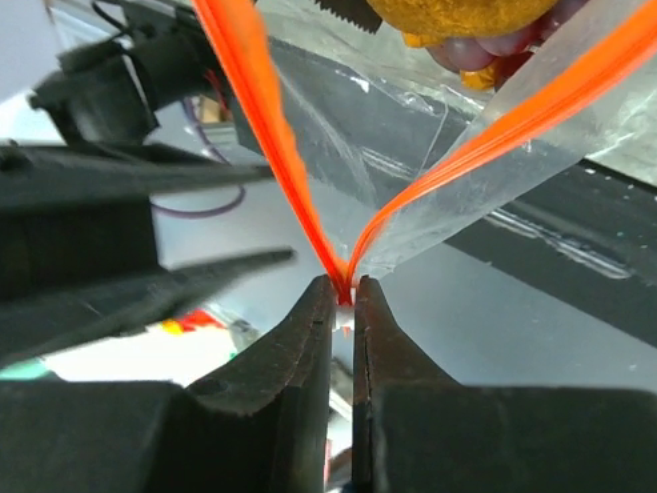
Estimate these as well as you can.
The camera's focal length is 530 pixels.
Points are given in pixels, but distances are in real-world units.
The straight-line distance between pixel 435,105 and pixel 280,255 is 0.23 m.
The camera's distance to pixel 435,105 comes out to 0.36 m.
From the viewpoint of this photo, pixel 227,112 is 0.54 m away.
